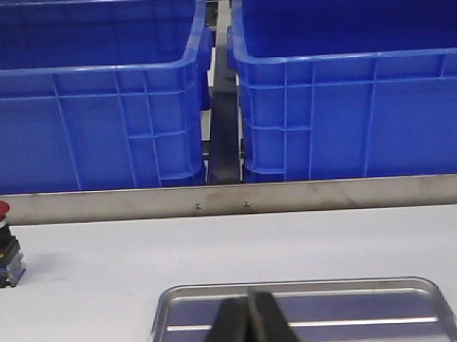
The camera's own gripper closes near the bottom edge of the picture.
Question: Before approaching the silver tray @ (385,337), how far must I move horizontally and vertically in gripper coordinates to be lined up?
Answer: Right by 10.7cm, down by 17.2cm

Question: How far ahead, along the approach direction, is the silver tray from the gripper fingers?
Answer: 23.7cm

